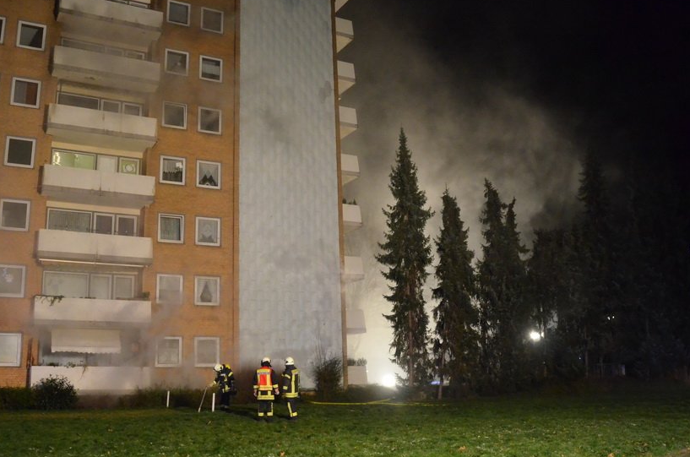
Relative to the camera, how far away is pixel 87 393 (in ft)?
117

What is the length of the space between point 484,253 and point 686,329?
717 inches

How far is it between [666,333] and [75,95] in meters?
49.7

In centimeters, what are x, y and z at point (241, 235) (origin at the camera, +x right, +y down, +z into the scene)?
(-640, 42, 4320)

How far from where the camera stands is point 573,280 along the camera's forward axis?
6432 cm

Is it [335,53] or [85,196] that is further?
[335,53]

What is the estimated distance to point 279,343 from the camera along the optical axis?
4246cm

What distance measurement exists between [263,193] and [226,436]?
26.4 m

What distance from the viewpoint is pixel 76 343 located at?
121 ft

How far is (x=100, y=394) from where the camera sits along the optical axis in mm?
35961

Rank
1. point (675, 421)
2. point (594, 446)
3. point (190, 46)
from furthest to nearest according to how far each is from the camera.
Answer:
point (190, 46) → point (675, 421) → point (594, 446)

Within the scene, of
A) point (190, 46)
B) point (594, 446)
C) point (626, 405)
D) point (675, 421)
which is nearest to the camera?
point (594, 446)

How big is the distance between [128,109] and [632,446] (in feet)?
117

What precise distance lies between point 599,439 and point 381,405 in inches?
620

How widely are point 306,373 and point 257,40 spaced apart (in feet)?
72.1

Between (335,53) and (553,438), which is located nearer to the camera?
(553,438)

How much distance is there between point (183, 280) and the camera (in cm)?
4144

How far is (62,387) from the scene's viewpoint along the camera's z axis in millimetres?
32415

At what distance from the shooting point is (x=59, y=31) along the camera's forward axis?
41.5m

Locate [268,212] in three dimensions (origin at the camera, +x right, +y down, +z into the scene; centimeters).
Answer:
(-483, -102, 4416)

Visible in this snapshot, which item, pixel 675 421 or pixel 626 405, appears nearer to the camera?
pixel 675 421

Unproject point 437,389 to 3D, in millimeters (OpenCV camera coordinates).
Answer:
(6532, 11491, 50396)

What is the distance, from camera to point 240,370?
40.9m
